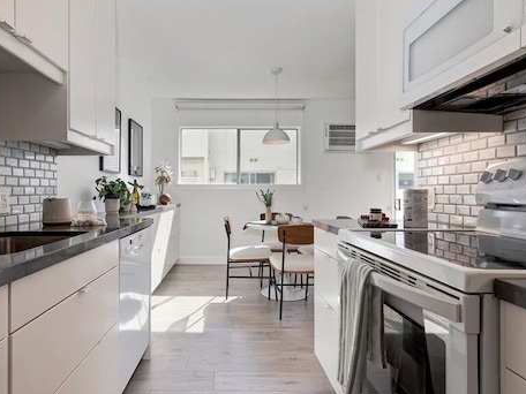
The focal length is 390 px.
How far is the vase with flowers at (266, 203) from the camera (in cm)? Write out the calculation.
Edges: (260, 188), (271, 222)
Real size ~ 39.4 cm
Size in the image = sqrt((271 - 260)**2 + (222 - 188)**2) = 36 px
Distance from the camera = focal length * real size / size in the image = 390 * 39.4 / 36 = 426.8 cm
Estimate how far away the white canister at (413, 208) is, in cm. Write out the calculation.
Edges: (415, 188), (415, 228)
Real size ~ 19.6 cm
Size in the image = 228 - 188 = 40 px
Distance from the camera = focal length * real size / size in the image = 390 * 19.6 / 40 = 191.1 cm
